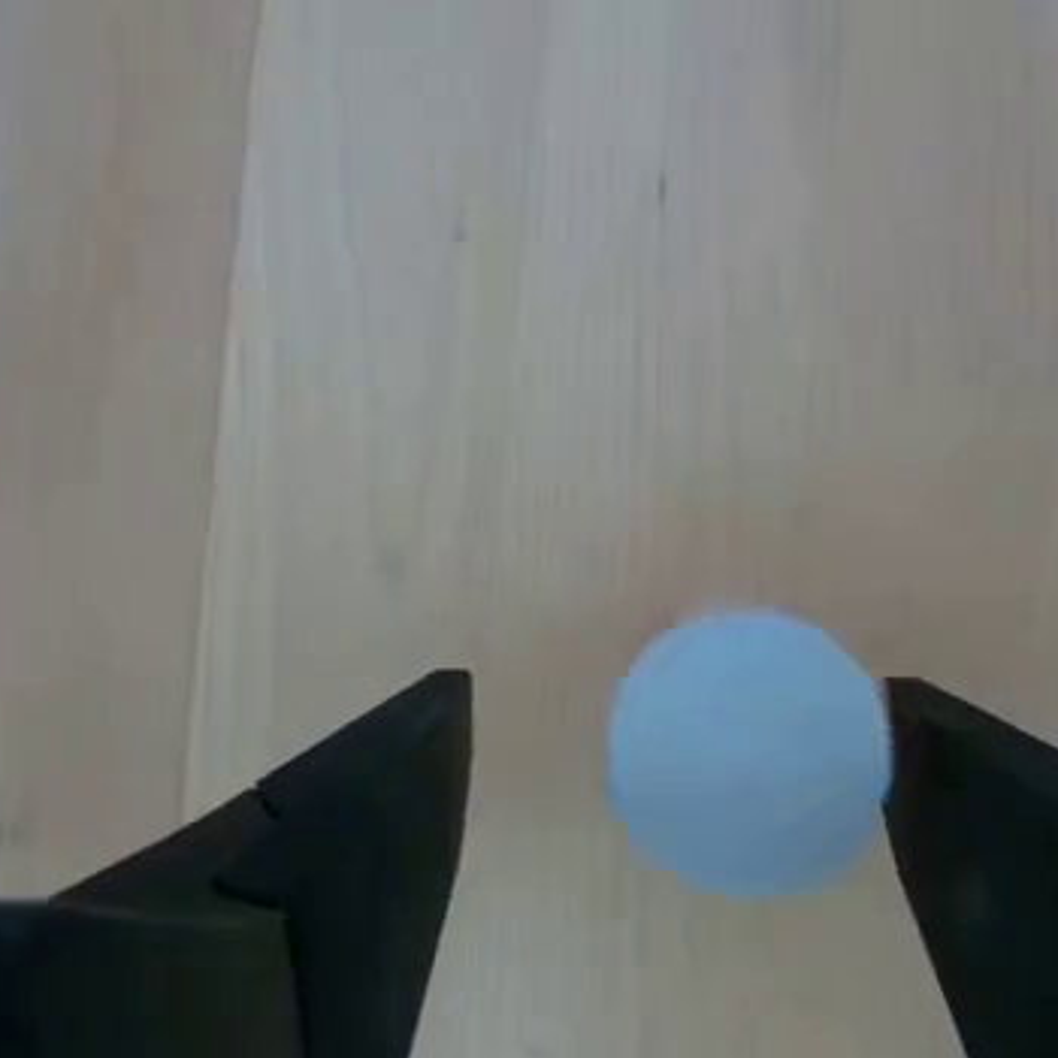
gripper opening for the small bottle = 26 mm
